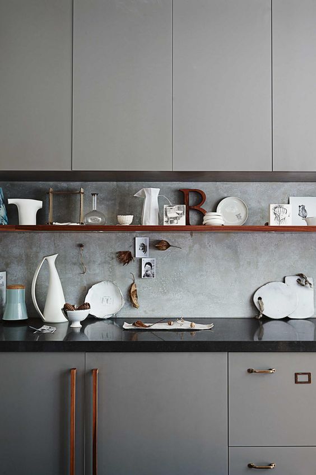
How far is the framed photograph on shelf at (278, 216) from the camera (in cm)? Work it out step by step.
Endpoints: (269, 215), (291, 215)
Physical size ≈ 12.3 cm
Size in pixels = 291 - 269 = 22 px
Focal length ≈ 410 px
Depth = focal length · physical size / size in pixels = 410 · 12.3 / 22 = 229.2 cm
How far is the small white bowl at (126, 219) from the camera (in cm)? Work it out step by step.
Endpoints: (117, 220), (133, 220)
Physical size ≈ 8.6 cm
Size in pixels = 133 - 117 = 16 px
Depth = focal length · physical size / size in pixels = 410 · 8.6 / 16 = 220.4 cm
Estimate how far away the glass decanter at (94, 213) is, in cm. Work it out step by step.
Endpoints: (94, 193), (94, 225)
Physical size ≈ 17.5 cm
Size in pixels = 225 - 193 = 32 px
Depth = focal length · physical size / size in pixels = 410 · 17.5 / 32 = 224.2 cm
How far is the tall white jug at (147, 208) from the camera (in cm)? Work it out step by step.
Endpoints: (146, 187), (146, 225)
Physical size ≈ 20.5 cm
Size in pixels = 225 - 187 = 38 px
Depth = focal length · physical size / size in pixels = 410 · 20.5 / 38 = 221.2 cm
